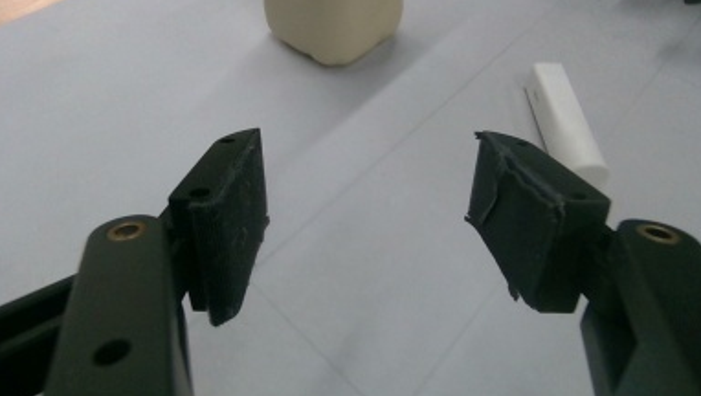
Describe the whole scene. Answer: Two black gripper fingers come in from the left and right over a pale grey surface marked with faint lines. The lower part of a beige object shows at the top, and a slim white bar-shaped object lies at the upper right. Nothing is held between the fingers.
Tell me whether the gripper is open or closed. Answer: The gripper is open.
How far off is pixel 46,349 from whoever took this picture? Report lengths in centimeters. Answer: About 6.4 cm
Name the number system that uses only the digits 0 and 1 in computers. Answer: Binary
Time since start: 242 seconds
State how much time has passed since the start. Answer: 242 seconds have passed since the start.
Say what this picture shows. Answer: A black two-fingered gripper reaches over a pale grey surface with a beige object and a white bar-shaped object on it.
